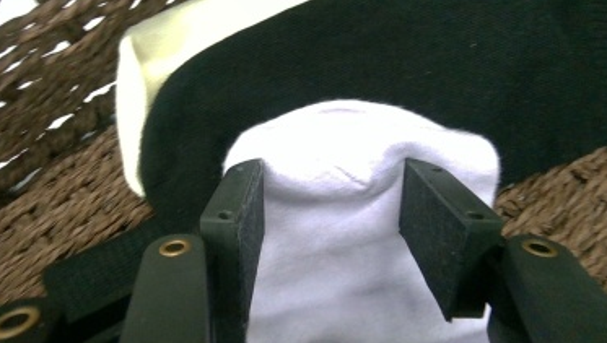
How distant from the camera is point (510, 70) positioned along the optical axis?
11.0 centimetres

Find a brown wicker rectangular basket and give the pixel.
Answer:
(23, 208)

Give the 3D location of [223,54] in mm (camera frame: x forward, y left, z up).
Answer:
(117, 27, 39)

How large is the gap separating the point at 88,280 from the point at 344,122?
4.06 inches

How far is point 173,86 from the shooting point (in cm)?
11.8

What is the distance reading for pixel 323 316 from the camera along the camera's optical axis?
98 mm

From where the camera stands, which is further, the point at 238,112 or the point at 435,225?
the point at 238,112

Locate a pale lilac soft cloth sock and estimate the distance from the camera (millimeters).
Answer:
[358, 241], 96 millimeters

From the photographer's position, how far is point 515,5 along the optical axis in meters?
0.111

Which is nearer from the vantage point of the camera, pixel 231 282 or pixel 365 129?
pixel 231 282

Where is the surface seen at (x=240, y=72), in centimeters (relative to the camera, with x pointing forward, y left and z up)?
(11.6, 2.1, 3.3)

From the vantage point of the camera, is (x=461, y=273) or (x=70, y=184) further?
(x=70, y=184)

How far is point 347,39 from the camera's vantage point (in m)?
0.111

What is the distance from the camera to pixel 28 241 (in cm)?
13.7

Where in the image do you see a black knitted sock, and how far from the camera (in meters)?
(407, 52), 0.109 meters

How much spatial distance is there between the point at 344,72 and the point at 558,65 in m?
0.069

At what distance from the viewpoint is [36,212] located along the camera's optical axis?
13.9cm

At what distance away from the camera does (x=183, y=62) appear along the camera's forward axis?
0.120 m

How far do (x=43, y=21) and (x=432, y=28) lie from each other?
0.378ft

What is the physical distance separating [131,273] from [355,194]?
8.1 centimetres
